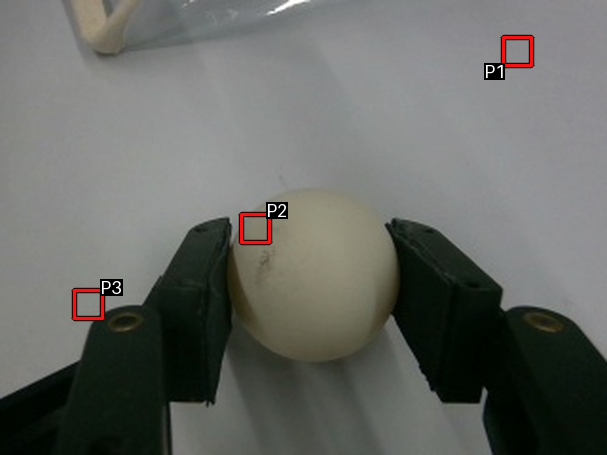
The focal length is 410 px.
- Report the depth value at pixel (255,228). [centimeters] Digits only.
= 7.5
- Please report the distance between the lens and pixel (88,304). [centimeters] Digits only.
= 10.8
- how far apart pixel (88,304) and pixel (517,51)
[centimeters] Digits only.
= 16.8
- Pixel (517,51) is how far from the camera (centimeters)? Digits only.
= 15.6
